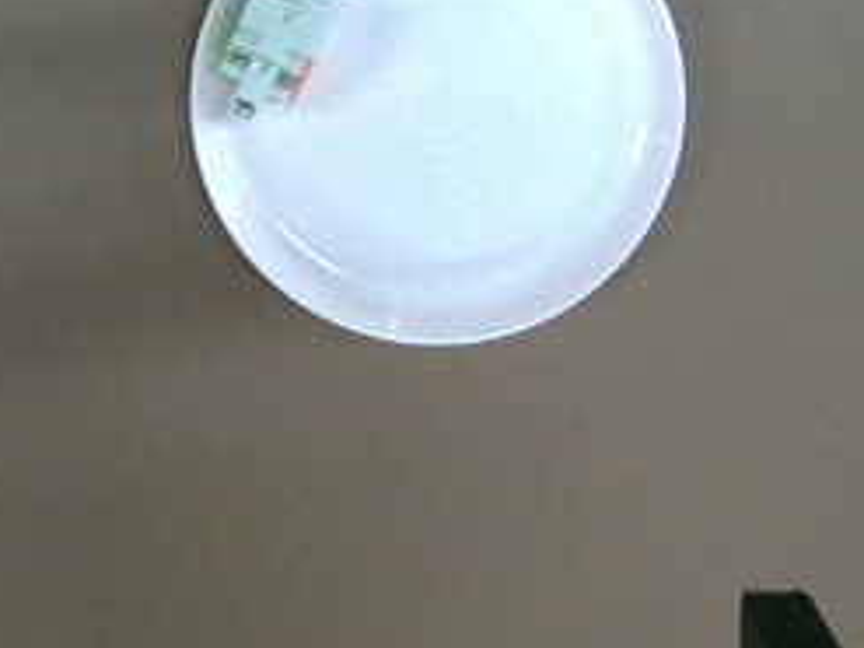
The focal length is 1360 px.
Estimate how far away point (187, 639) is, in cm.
56.3
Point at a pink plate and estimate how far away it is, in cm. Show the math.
Pixel: (498, 159)
Endpoints: (190, 101), (687, 101)
Size in pixels = 687 − 190 = 497 px
Real size ≈ 18.7 cm
Distance from the camera = focal length × real size / size in pixels = 1360 × 18.7 / 497 = 51.2 cm
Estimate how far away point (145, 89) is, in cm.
52.2
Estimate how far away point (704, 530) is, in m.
0.559
